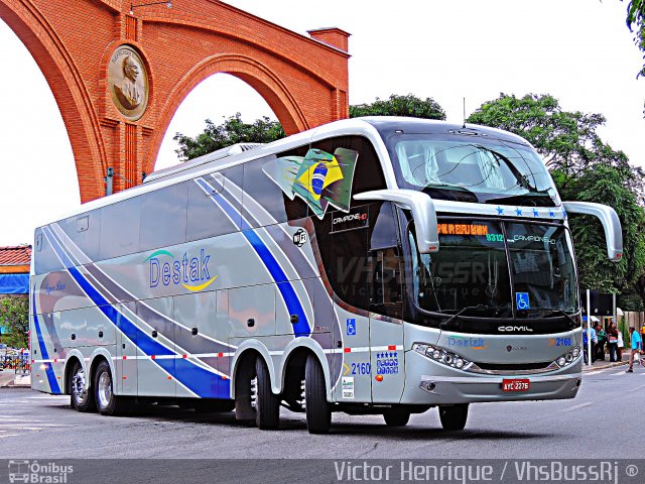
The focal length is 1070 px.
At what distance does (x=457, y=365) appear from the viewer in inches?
500

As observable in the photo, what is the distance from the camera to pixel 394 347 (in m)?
13.0

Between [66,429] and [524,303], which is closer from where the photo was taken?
[524,303]

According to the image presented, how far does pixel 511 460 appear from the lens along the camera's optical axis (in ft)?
34.7

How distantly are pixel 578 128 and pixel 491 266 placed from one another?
39.6m

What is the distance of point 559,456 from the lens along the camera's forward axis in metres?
10.9

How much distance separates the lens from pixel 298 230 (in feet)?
48.8

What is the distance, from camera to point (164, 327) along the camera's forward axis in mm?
18359

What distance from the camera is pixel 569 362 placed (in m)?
13.6

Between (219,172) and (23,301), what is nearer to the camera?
(219,172)

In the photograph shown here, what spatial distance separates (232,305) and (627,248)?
32.2 m

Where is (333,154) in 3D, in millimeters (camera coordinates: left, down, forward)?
(-142, -1167, 14367)

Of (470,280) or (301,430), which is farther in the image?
(301,430)

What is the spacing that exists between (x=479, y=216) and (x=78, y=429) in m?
7.31

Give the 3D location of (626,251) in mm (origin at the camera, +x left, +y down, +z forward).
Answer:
(-12831, 404, 45312)

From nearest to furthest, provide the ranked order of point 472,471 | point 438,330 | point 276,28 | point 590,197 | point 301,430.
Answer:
point 472,471
point 438,330
point 301,430
point 276,28
point 590,197

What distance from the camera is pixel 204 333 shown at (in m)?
17.1

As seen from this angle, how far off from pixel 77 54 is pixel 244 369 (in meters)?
14.3

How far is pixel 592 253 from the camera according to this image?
144ft

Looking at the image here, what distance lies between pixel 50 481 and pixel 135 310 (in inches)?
381

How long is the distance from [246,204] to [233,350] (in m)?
2.23

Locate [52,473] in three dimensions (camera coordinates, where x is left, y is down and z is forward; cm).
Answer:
(262, 224, 1041)

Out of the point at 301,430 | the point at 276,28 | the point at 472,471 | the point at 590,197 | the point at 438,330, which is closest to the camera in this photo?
the point at 472,471
